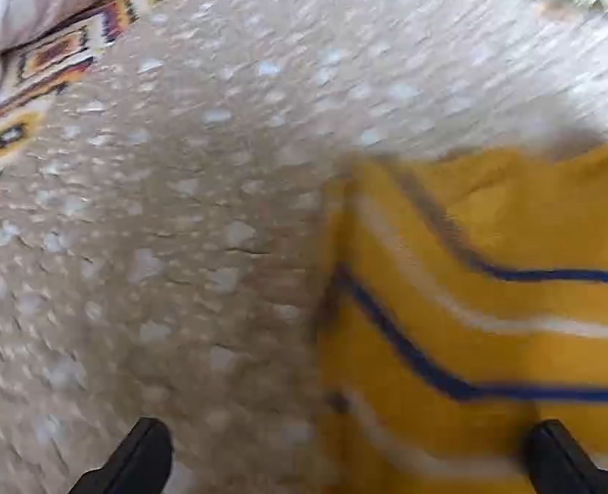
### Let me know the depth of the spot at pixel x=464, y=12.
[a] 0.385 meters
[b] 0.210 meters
[a]

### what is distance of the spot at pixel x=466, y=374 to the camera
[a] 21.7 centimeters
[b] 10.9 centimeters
[b]

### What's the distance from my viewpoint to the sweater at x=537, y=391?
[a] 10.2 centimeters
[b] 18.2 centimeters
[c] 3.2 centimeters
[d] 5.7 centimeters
[a]

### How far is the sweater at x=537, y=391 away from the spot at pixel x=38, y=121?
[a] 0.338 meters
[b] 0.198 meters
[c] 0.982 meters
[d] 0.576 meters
[a]

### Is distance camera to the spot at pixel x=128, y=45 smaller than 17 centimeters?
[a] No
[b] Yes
[a]

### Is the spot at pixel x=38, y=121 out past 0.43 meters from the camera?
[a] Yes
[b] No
[b]

